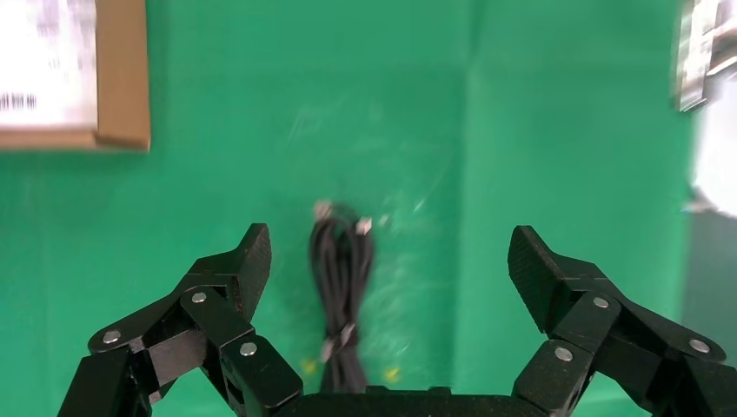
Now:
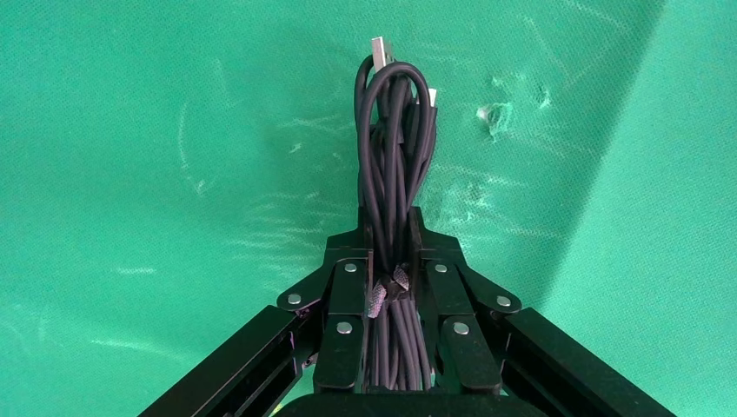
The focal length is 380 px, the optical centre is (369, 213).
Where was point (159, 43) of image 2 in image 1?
[195, 229]
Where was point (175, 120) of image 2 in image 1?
hidden
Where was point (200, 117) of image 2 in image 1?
hidden
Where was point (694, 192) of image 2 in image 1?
hidden
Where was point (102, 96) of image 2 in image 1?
[169, 265]
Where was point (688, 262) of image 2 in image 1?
hidden
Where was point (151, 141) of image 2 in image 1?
hidden
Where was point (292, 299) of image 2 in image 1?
on the gripper
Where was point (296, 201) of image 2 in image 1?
[289, 304]
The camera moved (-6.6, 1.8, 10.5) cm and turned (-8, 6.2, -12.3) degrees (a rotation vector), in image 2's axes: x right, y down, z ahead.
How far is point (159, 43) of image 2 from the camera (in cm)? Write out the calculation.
Match in image 1: (195, 229)
Lens distortion: small
With the camera's turn undone = (195, 229) rotated by (8, -6.2, 12.3) degrees = (147, 131)
Parallax in y = 131 - 43 = 88 px
Pixels from centre = 131 - 213 = -82 px
Depth = (focal length * move down - pixels from centre * move ahead) / parallax = (380 * 1.8 - (-82) * 10.5) / 88 = (684 - (-861)) / 88 = 1545 / 88 = 17.6 cm
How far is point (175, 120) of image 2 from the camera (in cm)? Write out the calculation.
Match in image 1: hidden, so can't triangulate
Depth ≈ 17.5 cm
